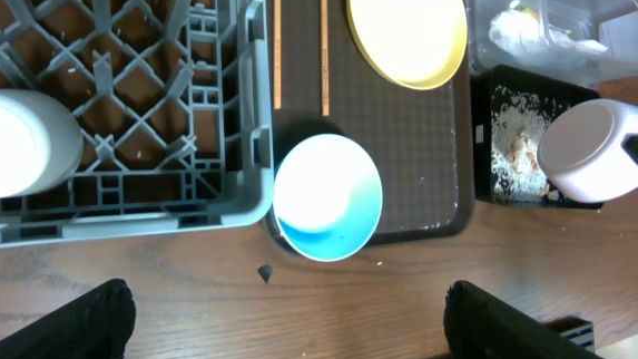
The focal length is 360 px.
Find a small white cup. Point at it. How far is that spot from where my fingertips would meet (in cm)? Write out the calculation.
Where the fingertips would meet: at (280, 301), depth: about 9.5 cm
Small white cup: at (3, 133), depth: about 19.3 cm
Forward = object depth - fingertip depth = 19.3 - 9.5 = 9.8 cm
Right of the fingertips: about -15.0 cm
Down from the fingertips: about -5.5 cm
Total distance = sqrt(forward^2 + right^2 + down^2) = sqrt(9.8^2 + (-15.0)^2 + (-5.5)^2) = 18.7 cm
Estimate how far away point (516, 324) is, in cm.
7.0
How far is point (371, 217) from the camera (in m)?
0.366
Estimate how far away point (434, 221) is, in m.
0.459
